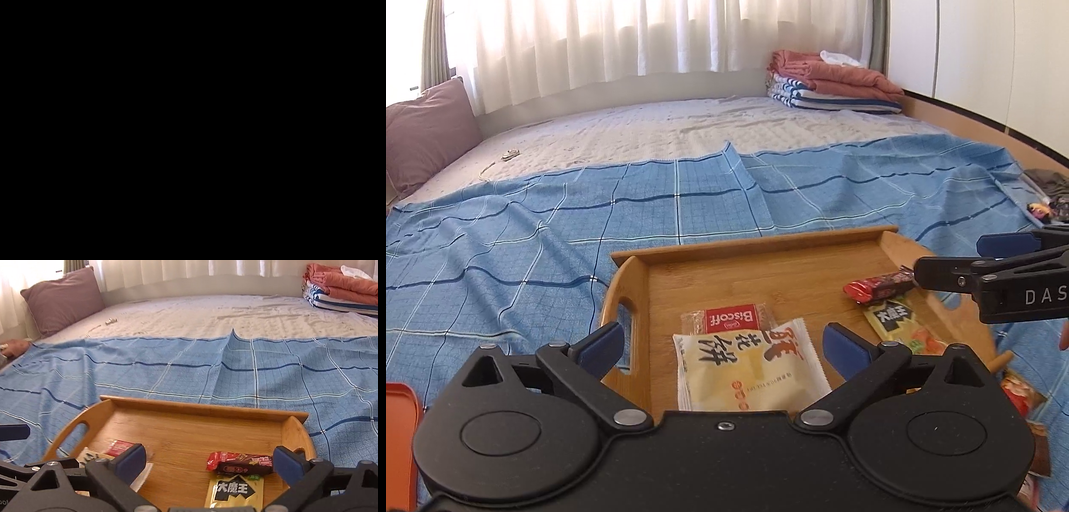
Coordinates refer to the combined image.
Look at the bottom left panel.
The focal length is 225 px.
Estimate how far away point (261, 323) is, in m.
0.845
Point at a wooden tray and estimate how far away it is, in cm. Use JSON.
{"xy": [203, 409], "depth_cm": 36.2}
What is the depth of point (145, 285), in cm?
149.4
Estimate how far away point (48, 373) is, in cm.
55.0
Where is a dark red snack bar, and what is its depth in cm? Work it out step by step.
Position in the image: (240, 462)
Endpoints: (239, 474), (240, 453)
Apparent size = √((240 − 239)² + (474 − 453)²) = 21 px
True size ≈ 2.5 cm
Distance from the camera = focal length × true size ÷ apparent size = 225 × 2.5 ÷ 21 = 26.8 cm
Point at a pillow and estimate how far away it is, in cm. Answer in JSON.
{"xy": [61, 297], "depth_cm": 114.5}
